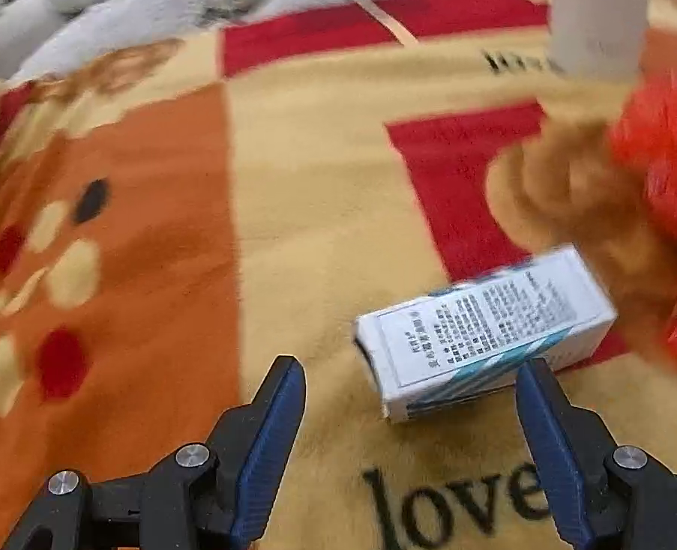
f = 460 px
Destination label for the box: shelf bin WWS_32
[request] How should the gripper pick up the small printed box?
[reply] Close the fingers gently across its narrow sides so the cardboard isn't crushed.
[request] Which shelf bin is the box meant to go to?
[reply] The box should go to shelf bin WWS_32.
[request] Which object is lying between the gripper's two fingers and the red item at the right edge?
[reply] A small box with printed text
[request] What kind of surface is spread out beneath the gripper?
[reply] A colorful printed fabric, like a blanket
[request] What depth would a depth sensor at the camera report for the spot at pixel (529,100) (millimeters)? No need to be exact. Just the number.
[reply] 227
[request] From the camera's viewpoint, is the point seen at (483,331) closer in than the blanket seen at (296,187)? True or false?
[reply] True.
